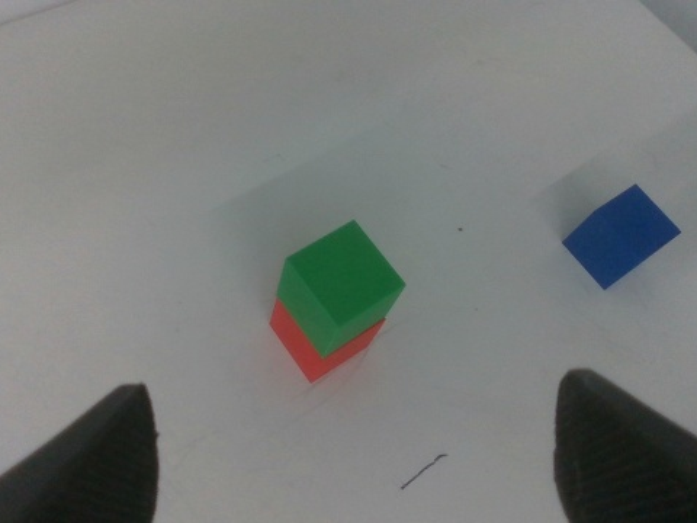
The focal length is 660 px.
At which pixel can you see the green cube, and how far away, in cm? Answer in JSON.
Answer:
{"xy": [341, 281], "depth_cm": 35.5}

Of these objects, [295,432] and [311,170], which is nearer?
[295,432]

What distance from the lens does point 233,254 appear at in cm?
49.2

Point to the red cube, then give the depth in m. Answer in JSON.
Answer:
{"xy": [308, 345], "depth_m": 0.405}

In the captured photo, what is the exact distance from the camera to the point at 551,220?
0.557m

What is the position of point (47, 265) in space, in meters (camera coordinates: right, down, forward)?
(-0.211, 0.003, 0.458)

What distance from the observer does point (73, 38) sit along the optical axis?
0.567 meters

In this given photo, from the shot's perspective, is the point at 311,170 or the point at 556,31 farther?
the point at 556,31

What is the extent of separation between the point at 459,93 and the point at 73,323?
0.394 metres

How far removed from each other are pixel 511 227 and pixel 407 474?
0.225 meters

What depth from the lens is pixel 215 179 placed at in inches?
20.67

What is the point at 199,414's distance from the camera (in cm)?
42.6

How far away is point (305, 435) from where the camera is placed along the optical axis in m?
0.432

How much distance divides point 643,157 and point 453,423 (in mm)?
328

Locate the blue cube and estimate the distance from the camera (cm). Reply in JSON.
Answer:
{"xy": [619, 237], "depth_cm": 49.2}

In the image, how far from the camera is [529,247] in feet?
1.765

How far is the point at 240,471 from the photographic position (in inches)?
16.26

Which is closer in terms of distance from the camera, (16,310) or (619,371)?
(16,310)

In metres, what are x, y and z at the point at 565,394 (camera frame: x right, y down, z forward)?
(0.037, 0.023, 0.113)

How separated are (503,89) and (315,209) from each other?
237mm
